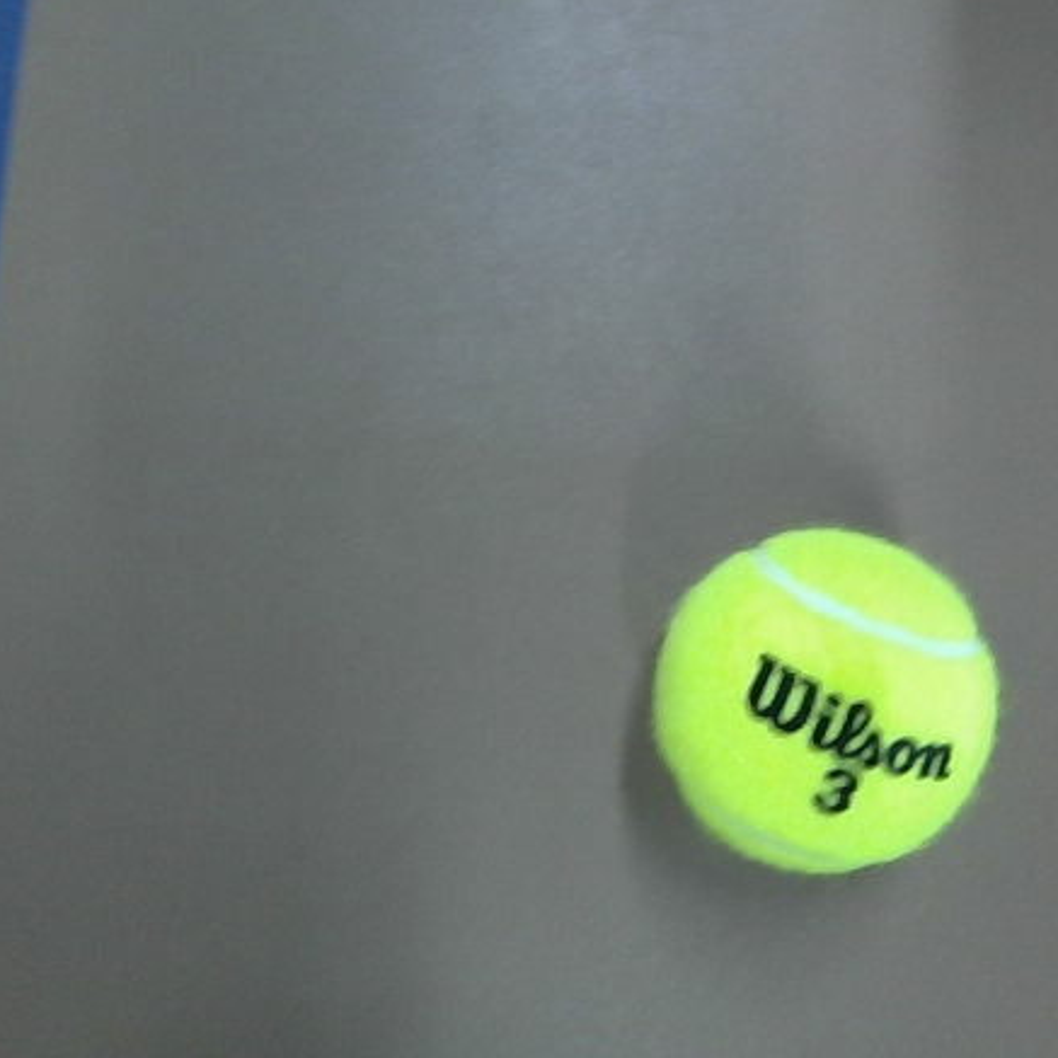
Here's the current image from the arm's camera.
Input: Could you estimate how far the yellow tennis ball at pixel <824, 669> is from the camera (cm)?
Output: About 20.8 cm
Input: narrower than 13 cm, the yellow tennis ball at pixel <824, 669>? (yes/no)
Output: Yes
